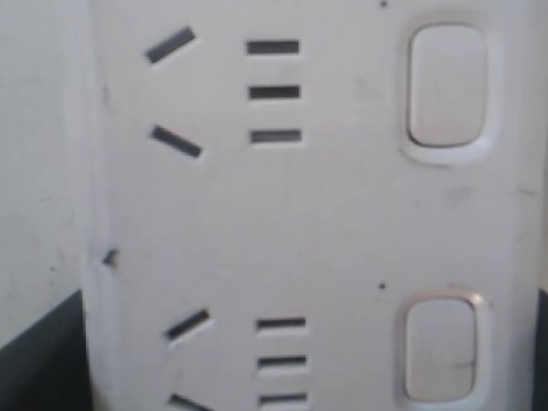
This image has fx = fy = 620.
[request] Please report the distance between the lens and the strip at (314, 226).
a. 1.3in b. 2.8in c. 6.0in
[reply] b
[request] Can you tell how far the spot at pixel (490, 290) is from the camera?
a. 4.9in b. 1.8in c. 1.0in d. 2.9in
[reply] d
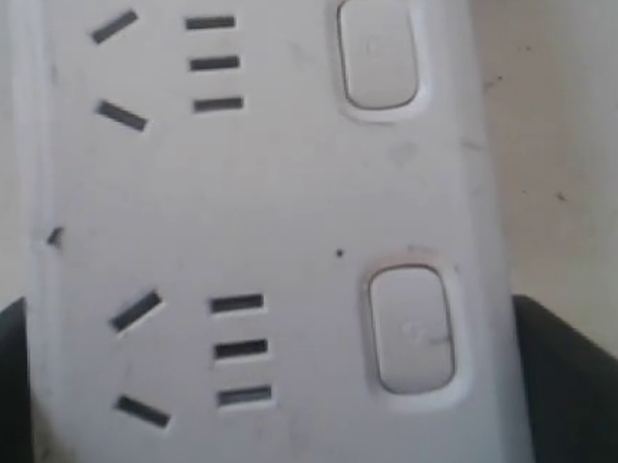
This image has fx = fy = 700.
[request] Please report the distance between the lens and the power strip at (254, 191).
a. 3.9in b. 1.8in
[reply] a
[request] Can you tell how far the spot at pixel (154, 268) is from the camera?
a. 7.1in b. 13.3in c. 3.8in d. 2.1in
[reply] c
